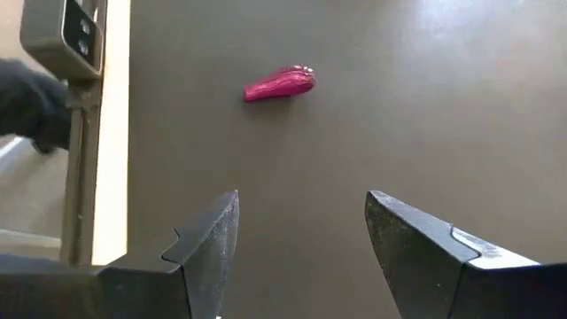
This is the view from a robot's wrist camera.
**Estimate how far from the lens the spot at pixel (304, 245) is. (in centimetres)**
around 22.7 cm

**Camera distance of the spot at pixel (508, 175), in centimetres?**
around 26.4 cm

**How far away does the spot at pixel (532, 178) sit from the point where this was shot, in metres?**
around 0.265 m

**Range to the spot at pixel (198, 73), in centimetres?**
around 25.8 cm

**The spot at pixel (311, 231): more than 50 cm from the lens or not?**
no

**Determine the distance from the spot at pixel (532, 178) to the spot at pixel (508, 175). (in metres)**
around 0.023 m

